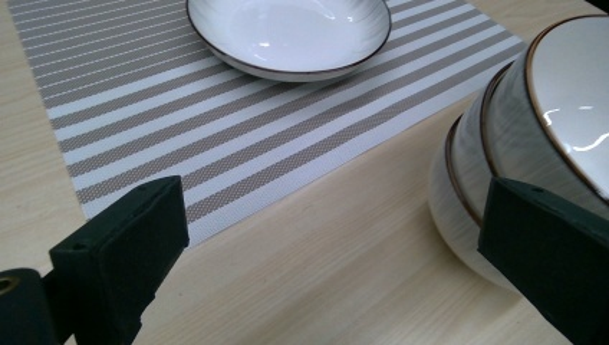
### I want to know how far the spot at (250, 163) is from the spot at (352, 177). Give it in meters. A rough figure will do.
roughly 0.07 meters

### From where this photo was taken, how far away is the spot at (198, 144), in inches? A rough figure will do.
roughly 9 inches

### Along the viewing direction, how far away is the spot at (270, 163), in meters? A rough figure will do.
roughly 0.23 meters

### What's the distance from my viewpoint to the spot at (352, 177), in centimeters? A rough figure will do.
roughly 23 centimeters

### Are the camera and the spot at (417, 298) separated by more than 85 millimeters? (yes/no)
yes

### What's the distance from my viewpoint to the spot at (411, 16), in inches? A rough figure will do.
roughly 14 inches

